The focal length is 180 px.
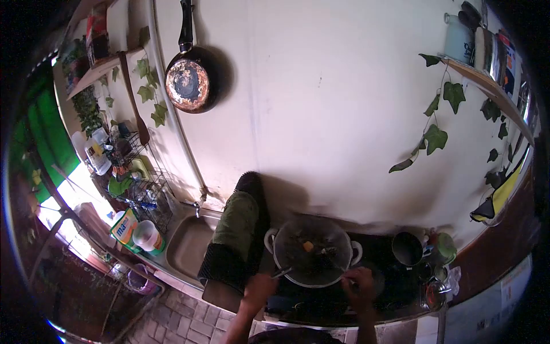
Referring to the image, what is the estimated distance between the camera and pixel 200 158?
0.674 m

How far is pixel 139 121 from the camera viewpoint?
0.448 m

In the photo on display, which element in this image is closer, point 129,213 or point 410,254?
point 410,254

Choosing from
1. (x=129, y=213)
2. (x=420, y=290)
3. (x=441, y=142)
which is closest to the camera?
(x=441, y=142)

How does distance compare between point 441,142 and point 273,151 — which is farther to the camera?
point 273,151

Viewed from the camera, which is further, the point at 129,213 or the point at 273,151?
the point at 129,213

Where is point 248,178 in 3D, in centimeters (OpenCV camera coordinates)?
(-10.9, 0.4, 65.3)

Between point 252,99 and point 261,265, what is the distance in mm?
502

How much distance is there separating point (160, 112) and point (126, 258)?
131.9 cm

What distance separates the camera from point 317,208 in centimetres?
69.4

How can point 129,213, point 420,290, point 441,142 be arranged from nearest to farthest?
point 441,142 < point 420,290 < point 129,213

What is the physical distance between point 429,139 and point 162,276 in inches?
66.39

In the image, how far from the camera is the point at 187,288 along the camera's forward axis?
987mm

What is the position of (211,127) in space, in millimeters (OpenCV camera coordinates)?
(-221, -166, 542)

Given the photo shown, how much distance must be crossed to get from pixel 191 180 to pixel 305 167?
0.538 metres

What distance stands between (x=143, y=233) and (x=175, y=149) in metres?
0.467

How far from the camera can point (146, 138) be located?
19.63 inches

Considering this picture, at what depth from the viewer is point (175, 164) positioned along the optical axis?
0.740 metres

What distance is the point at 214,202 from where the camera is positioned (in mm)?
885

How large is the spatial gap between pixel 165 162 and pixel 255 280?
2.236 ft

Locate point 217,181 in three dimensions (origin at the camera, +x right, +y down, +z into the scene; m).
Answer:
(-0.263, 0.016, 0.744)

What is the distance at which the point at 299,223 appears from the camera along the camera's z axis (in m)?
0.714

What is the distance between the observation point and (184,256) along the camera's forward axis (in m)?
0.876
